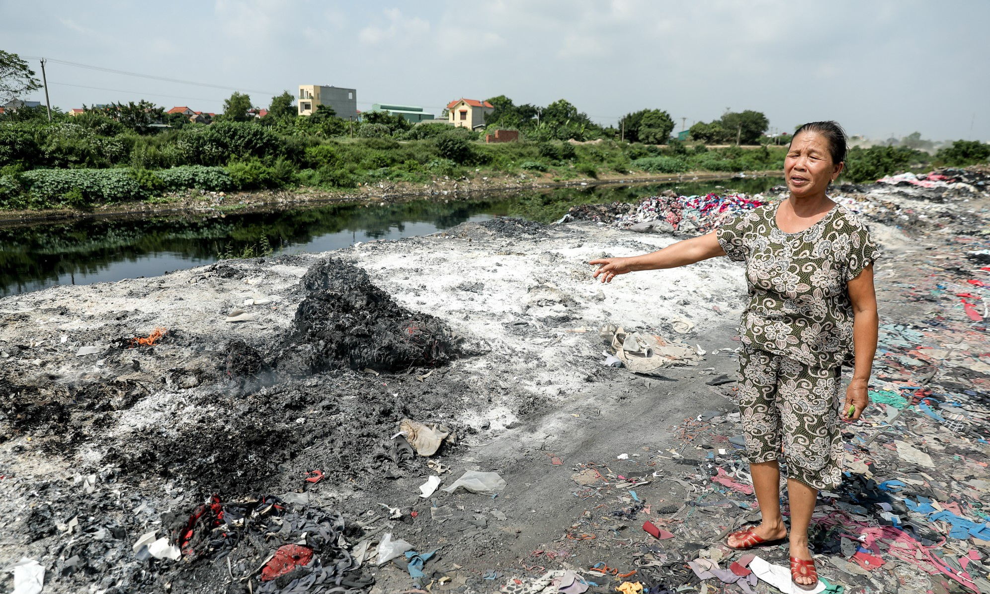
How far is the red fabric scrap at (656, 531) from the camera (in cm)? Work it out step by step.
Edge pixels: (644, 522), (672, 537)
Actual span ≈ 14.8 cm
Apparent span = sqrt((672 - 644)^2 + (537 - 522)^2) = 32 px
Focal length ≈ 530 px
Distance from the camera = focal length * actual span / apparent span = 530 * 14.8 / 32 = 245.1 cm
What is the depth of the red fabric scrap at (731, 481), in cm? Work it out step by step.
Edge pixels: (717, 473), (753, 493)
Actual span ≈ 21.8 cm
Apparent span = sqrt((753 - 717)^2 + (493 - 473)^2) = 41 px
Distance from the camera = focal length * actual span / apparent span = 530 * 21.8 / 41 = 281.8 cm
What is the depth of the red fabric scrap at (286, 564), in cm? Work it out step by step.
Edge pixels: (260, 574), (313, 551)
Actual span ≈ 24.4 cm
Apparent span = sqrt((313 - 260)^2 + (574 - 551)^2) = 58 px
Distance from the camera = focal length * actual span / apparent span = 530 * 24.4 / 58 = 223.0 cm
